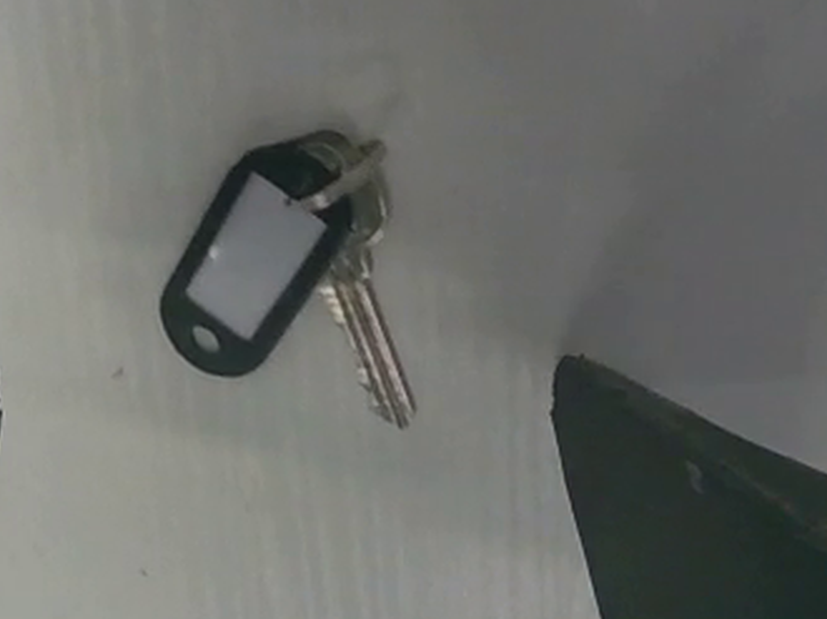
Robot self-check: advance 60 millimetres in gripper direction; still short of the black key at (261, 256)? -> No
